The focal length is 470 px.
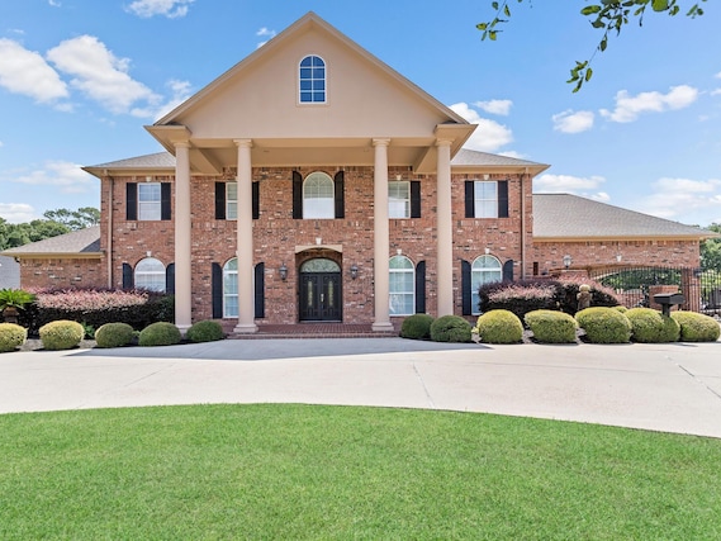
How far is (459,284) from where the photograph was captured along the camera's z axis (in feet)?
61.4

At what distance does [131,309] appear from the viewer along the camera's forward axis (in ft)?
49.4

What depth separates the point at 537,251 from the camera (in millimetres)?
20307

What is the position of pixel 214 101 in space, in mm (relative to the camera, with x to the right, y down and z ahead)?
(-4654, -5377, 14884)

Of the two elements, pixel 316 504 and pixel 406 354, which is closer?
pixel 316 504

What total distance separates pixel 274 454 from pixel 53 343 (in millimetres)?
11162

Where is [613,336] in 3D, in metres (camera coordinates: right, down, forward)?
(6.77, 1.76, 12.88)

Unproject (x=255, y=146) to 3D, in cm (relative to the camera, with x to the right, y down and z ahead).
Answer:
(-348, -410, 1544)

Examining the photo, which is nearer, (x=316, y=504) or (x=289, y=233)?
(x=316, y=504)

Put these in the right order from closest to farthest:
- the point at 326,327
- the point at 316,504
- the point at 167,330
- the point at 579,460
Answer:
1. the point at 316,504
2. the point at 579,460
3. the point at 167,330
4. the point at 326,327

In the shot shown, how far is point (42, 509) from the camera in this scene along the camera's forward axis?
3.33m

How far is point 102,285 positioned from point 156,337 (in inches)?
277

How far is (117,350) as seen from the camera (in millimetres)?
12133

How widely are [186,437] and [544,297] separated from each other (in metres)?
12.9

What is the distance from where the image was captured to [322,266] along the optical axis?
1863 cm

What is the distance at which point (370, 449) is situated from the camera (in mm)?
4573

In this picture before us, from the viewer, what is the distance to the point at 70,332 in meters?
12.8

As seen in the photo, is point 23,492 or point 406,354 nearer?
point 23,492

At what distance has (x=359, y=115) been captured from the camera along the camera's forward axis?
15.2 metres

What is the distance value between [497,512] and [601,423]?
289 cm

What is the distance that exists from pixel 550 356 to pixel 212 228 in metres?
13.1

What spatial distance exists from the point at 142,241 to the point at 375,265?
9830mm

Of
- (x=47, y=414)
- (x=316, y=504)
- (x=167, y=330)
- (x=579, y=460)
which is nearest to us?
(x=316, y=504)
